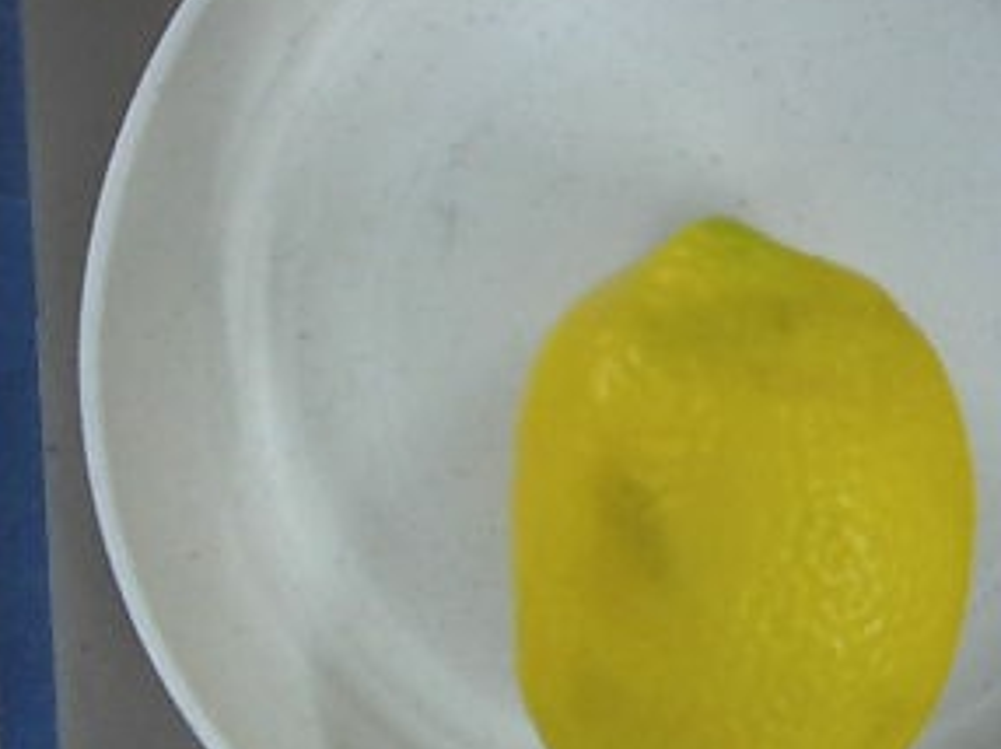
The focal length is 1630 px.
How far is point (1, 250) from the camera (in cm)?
25.3
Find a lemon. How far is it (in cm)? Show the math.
Pixel: (740, 491)
Endpoints: (512, 539), (971, 539)
Apparent span = 971 − 512 = 459 px
Real span ≈ 6.2 cm
Distance from the camera = focal length × real span / apparent span = 1630 × 6.2 / 459 = 22.0 cm
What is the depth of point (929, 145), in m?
0.253
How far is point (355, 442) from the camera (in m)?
0.256
